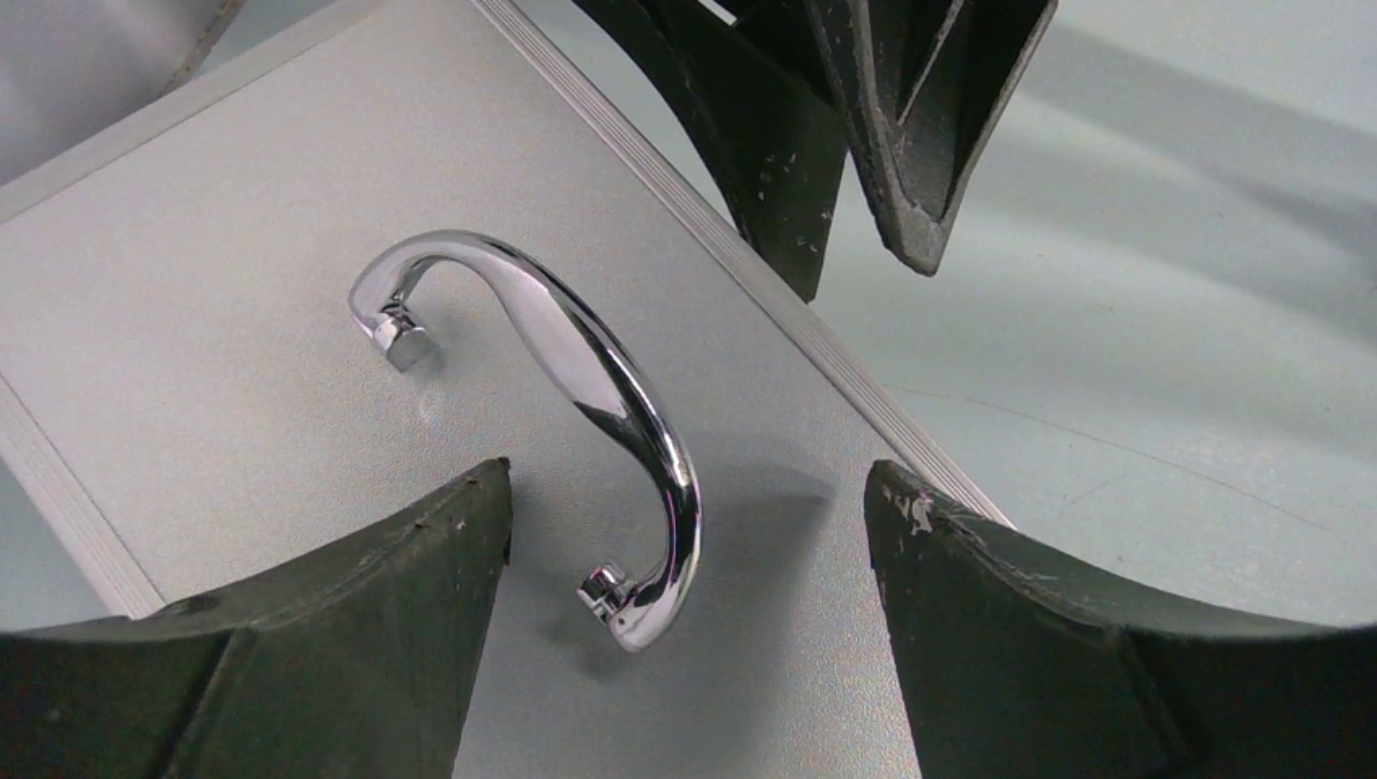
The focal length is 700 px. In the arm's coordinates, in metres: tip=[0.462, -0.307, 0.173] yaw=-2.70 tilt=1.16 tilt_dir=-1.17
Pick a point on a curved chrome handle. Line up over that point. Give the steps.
Curved chrome handle: at (580, 356)
Going straight down, the gripper lands at: (686, 479)
Offset right in the picture ≈ -0.020 m
Offset up in the picture ≈ 0.016 m
Picture right, in the arm's axes = (cos(yaw), sin(yaw)) = (cos(-2.70), sin(-2.70)) = (-0.904, -0.427)
Picture up, in the arm's axes = (-sin(yaw), cos(yaw)) = (0.427, -0.904)
Move = offset right × picture right + offset up × picture up = -0.020 × (-0.904, -0.427) + 0.016 × (0.427, -0.904) = (0.025, -0.006) m
New position = tip + move = (0.462, -0.307) + (0.025, -0.006) = (0.487, -0.313) m
Distance to move = √(0.025² + (-0.006)²) = 0.026 m
Lined up before moving (within 0.02 m)? 0.026 ≥ 0.02, so no
